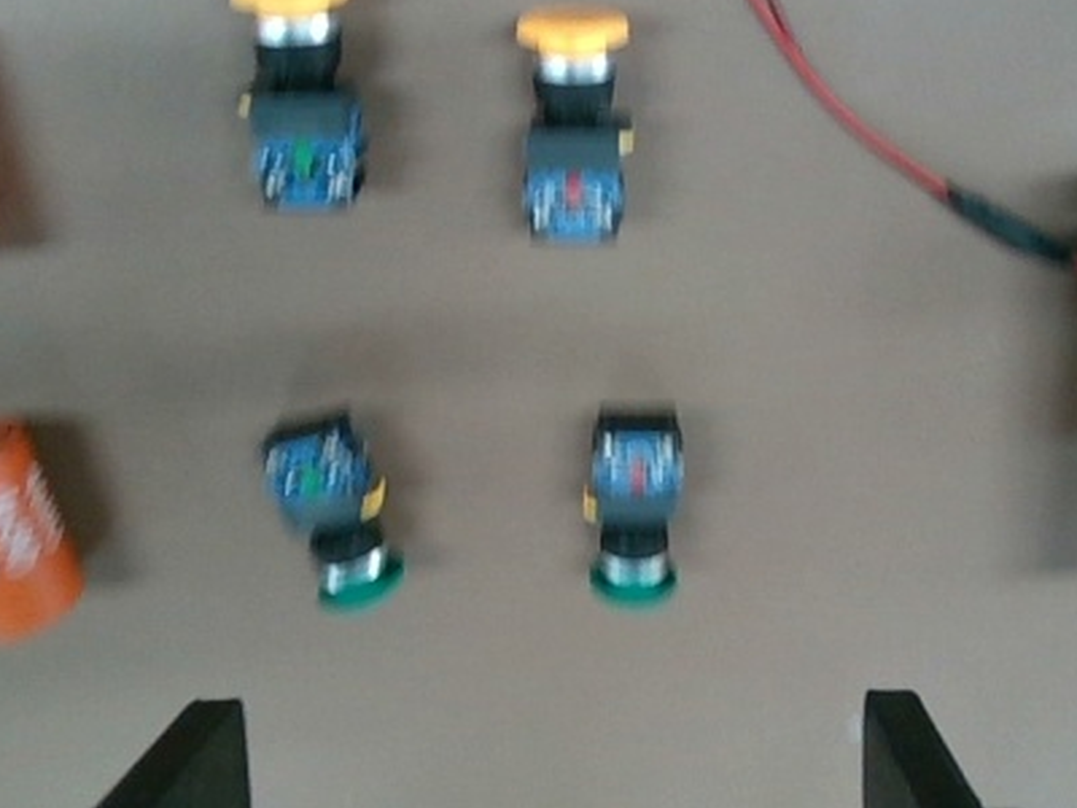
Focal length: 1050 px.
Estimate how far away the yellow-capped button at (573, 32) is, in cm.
36.3
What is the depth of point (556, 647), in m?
0.483
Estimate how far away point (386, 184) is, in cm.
39.9
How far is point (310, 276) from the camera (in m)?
0.412
